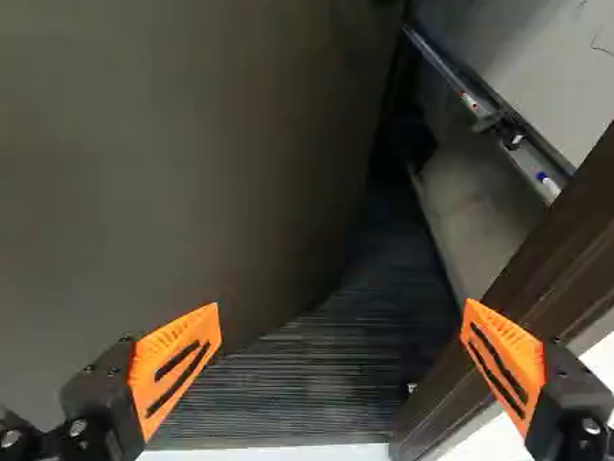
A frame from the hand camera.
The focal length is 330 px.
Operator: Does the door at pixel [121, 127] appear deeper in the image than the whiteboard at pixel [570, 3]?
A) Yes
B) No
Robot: B
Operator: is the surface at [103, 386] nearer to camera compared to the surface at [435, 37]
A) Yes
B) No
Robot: A
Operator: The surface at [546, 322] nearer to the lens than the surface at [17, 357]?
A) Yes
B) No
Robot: A
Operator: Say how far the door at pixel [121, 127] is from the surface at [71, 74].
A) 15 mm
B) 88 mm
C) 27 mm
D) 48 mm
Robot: B
